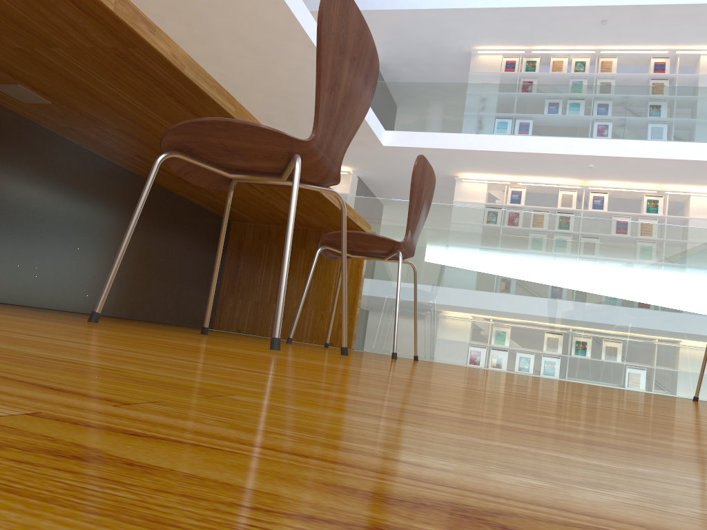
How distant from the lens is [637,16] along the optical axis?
26.2 ft

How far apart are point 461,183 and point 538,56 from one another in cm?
227

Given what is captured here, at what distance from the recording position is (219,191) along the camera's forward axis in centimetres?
247

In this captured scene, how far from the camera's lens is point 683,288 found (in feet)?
8.99

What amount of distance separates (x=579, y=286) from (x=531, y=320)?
10.6 inches

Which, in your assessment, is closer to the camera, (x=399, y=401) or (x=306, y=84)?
(x=399, y=401)

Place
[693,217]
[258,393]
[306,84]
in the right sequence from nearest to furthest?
1. [258,393]
2. [306,84]
3. [693,217]

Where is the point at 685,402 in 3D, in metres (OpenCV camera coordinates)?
(0.86, 0.36, 1.59)

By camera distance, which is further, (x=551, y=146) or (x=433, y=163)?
(x=433, y=163)

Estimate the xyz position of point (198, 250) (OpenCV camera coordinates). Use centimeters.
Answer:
(-72, -7, 285)

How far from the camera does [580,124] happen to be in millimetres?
7811

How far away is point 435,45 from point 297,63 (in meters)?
3.69

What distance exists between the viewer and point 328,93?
3.90ft

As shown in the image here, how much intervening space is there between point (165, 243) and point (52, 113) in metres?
0.91

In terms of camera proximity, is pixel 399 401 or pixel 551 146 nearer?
pixel 399 401

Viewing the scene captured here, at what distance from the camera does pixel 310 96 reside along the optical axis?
728cm

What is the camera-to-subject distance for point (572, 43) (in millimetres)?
8888

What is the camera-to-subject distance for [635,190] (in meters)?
8.45

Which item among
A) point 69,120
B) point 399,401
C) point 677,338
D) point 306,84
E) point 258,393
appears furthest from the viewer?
point 306,84

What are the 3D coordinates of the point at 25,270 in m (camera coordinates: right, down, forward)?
(-1.02, 0.02, 1.90)

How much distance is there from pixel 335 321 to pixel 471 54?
7.85 metres

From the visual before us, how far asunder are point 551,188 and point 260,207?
7.13m

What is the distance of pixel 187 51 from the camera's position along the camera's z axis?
264 inches
